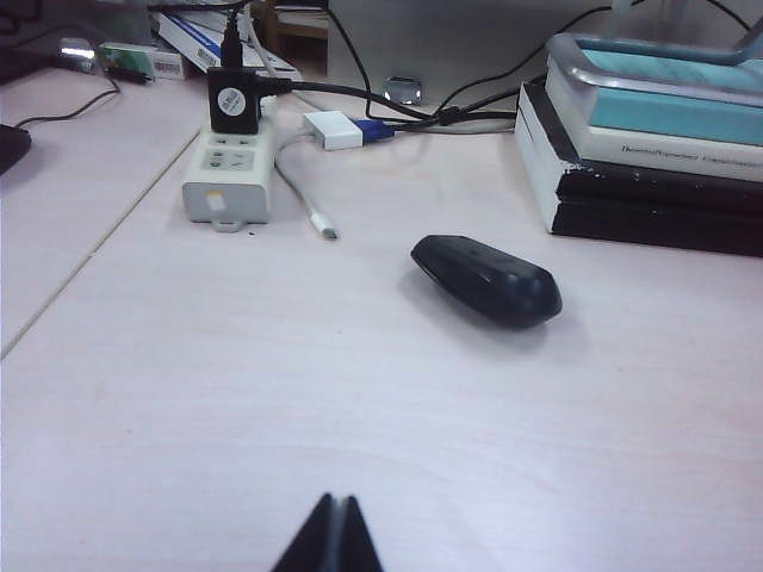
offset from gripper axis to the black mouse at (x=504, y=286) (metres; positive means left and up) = (-0.071, -0.067)
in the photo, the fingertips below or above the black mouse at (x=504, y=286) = below
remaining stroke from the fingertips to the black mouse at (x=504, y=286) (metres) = 0.200
